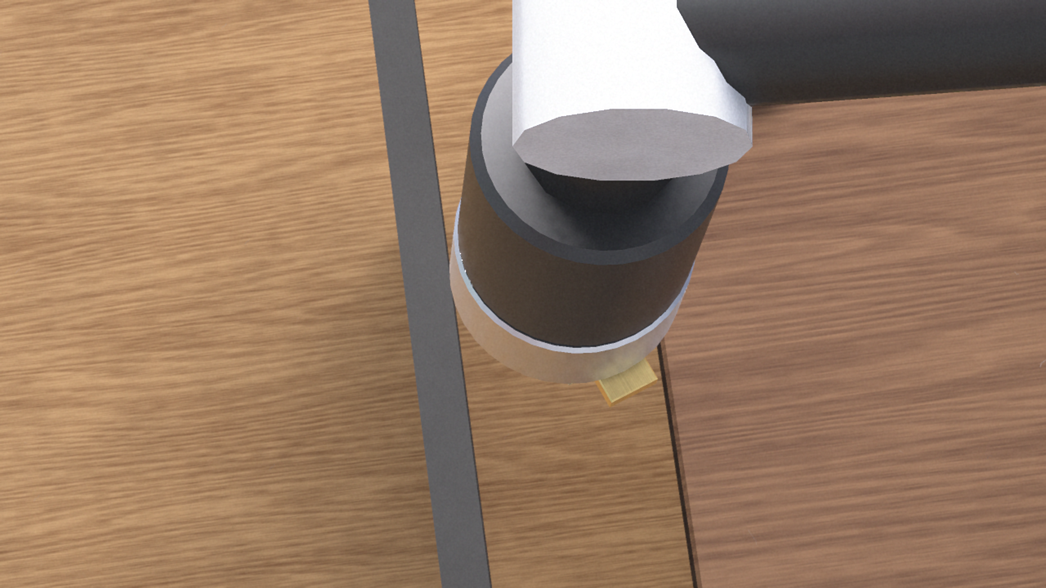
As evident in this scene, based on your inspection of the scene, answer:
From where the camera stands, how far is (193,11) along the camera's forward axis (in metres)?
1.93

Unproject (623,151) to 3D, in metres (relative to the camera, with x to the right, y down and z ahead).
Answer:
(0.025, -0.035, 0.591)

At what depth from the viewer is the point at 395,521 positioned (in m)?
1.82

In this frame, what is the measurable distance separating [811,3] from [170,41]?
1416 millimetres

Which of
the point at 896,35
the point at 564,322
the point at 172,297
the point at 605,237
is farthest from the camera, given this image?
the point at 172,297

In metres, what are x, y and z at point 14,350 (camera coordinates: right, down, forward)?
(-0.393, 0.044, 1.859)

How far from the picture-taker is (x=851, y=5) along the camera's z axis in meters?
0.55

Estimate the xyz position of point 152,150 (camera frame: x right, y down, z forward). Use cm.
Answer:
(-29.2, -11.3, 189.9)

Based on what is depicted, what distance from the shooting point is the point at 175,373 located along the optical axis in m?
1.85

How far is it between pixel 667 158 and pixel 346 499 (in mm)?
1259

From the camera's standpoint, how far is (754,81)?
0.57m

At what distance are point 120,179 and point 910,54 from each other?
140.1 cm

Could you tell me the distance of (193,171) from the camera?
189.5 centimetres

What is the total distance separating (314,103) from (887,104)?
793 millimetres

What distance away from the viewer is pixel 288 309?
186.6 cm

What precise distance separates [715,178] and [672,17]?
101 millimetres

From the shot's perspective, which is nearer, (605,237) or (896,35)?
(896,35)

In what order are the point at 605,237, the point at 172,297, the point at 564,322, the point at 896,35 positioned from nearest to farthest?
the point at 896,35 → the point at 605,237 → the point at 564,322 → the point at 172,297

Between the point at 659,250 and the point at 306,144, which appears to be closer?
the point at 659,250

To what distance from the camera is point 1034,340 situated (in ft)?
3.83

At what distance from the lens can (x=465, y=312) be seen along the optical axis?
740 mm

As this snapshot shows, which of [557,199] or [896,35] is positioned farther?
[557,199]
